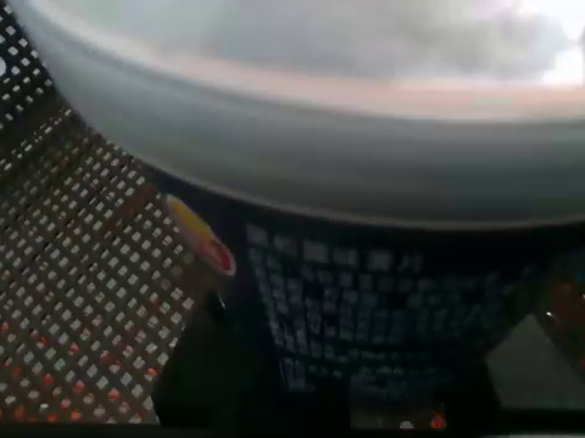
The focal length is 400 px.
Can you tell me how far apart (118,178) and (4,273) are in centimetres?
10.3

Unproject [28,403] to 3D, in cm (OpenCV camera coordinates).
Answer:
(-16.1, 11.3, 25.0)

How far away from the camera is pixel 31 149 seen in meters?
0.319

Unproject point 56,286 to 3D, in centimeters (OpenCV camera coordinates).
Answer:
(-15.6, 4.5, 27.3)

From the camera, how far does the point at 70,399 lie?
24.5 centimetres

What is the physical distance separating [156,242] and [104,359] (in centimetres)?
7.7

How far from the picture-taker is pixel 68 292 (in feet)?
0.886

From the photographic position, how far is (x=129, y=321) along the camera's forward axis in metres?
0.251

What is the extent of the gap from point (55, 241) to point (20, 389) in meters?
0.096

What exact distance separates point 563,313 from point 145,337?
23.9 cm

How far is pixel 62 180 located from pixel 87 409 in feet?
0.527

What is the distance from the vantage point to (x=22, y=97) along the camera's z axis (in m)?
0.324

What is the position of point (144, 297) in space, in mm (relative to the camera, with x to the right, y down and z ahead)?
(-92, 49, 254)

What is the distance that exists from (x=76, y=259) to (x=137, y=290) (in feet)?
0.175

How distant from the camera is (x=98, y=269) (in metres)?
0.269

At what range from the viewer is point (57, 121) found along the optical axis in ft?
1.058

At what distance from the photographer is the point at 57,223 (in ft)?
0.948

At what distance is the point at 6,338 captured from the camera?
0.270m
